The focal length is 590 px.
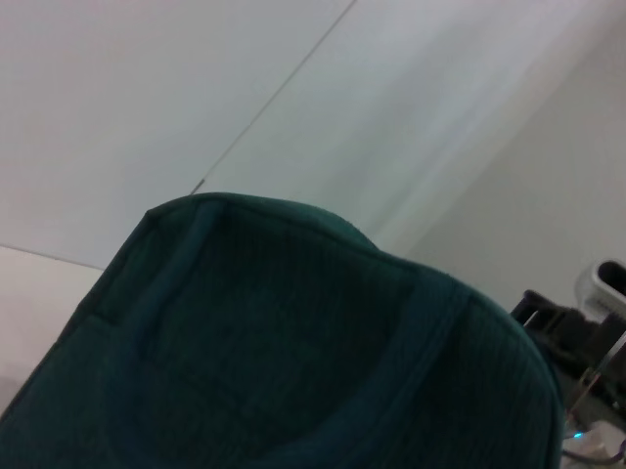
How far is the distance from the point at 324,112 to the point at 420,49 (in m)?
0.189

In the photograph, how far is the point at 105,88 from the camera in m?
0.485

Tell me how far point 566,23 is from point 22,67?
1.180 meters

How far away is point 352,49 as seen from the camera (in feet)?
2.333

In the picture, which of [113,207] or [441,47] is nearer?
[113,207]

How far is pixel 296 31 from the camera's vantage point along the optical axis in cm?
61.5

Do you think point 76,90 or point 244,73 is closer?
point 76,90

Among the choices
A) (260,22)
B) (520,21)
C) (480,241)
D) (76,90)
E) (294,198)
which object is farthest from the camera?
(480,241)

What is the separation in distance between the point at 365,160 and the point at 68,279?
52.5cm

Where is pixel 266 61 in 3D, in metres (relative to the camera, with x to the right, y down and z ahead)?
(-0.041, -0.180, 0.608)

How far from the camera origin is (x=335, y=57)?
0.696m

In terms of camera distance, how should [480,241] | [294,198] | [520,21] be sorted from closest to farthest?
1. [294,198]
2. [520,21]
3. [480,241]

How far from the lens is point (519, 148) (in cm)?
163.1

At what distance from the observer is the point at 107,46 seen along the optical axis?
460mm

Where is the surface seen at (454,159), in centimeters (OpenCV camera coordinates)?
(33.1, -17.4, 133.9)

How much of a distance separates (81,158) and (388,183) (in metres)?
0.686

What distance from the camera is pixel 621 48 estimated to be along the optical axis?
1587mm

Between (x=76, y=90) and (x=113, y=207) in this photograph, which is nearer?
(x=76, y=90)

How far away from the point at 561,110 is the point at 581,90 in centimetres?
7.2

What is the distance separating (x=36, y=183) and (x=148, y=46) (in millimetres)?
147

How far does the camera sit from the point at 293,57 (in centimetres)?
63.7

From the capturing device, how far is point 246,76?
0.602 m

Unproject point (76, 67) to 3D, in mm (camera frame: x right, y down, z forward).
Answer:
(-173, -128, 453)
